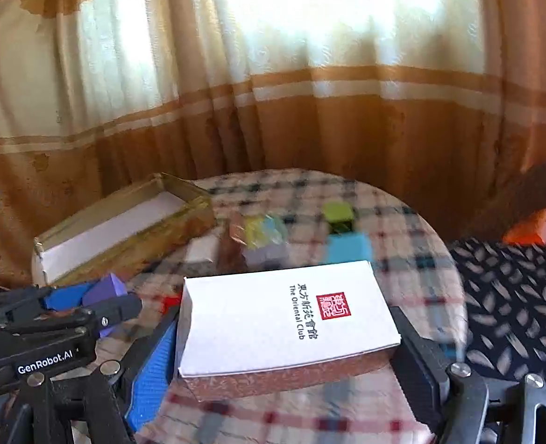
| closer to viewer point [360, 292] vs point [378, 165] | point [360, 292] |
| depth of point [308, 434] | 14.2cm |
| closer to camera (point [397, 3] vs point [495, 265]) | point [495, 265] |
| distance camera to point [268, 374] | 8.3cm |
